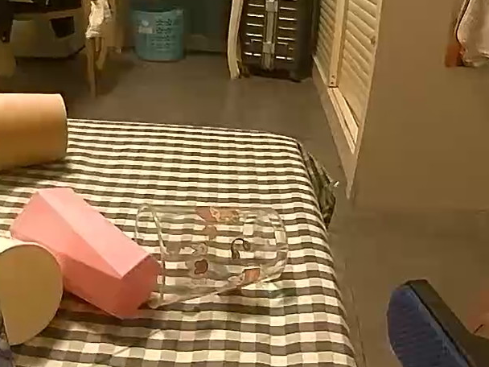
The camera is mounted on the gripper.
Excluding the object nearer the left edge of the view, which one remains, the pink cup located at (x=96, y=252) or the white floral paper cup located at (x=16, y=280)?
The pink cup.
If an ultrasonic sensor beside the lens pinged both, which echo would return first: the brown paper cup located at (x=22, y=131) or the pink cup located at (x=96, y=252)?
The pink cup.
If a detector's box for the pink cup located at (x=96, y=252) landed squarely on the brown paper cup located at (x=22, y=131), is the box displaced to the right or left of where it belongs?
Left.
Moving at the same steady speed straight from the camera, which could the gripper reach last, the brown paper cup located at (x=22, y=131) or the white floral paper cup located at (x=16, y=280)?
The brown paper cup.
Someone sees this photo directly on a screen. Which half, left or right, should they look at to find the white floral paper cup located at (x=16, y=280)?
Left.
